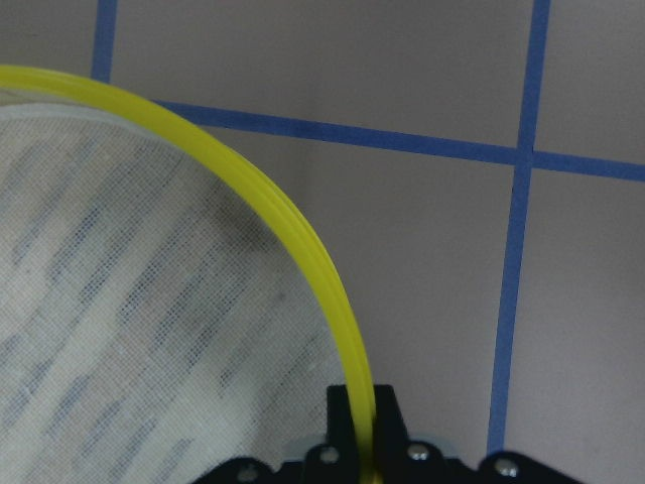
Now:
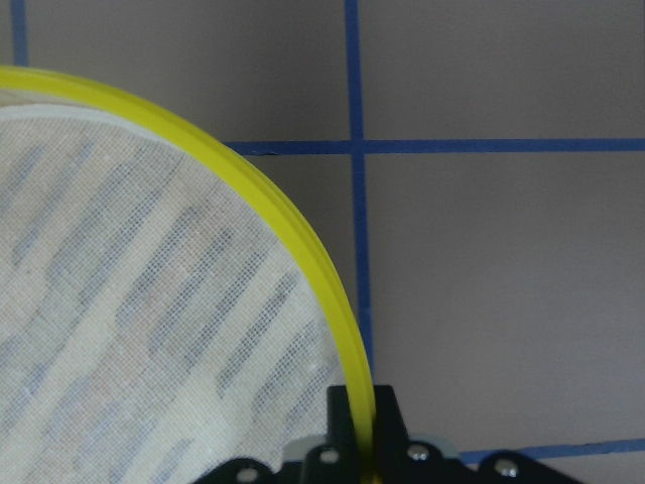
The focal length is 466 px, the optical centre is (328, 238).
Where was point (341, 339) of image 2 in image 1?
moved
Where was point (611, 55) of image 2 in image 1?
[478, 27]
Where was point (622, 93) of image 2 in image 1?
[487, 80]
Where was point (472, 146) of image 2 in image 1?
[261, 124]
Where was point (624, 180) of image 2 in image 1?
[475, 202]
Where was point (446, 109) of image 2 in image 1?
[232, 68]
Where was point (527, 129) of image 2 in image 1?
[344, 112]
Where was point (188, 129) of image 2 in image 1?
moved
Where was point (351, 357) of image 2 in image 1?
moved
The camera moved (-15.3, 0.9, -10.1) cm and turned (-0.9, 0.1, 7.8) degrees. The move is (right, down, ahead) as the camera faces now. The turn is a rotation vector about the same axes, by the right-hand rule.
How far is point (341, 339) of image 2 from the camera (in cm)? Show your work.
In image 1: it moved, so can't triangulate
Estimated depth ≈ 13.7 cm
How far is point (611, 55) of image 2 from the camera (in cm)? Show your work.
In image 1: (478, 27)
Lens distortion: small
Without the rotation = (478, 27) rotated by (0.9, -0.1, -7.8) degrees = (448, 0)
Disparity in x = 448 - 611 = -163 px
Pixels from centre = 448 - 328 = 120 px
Depth = (focal length · move right - pixels from centre · move ahead) / disparity = (466 · (-15.3) - 120 · (-10.1)) / (-163) = (-7129.8 - (-1212)) / (-163) = -5917.8 / (-163) = 36.3 cm
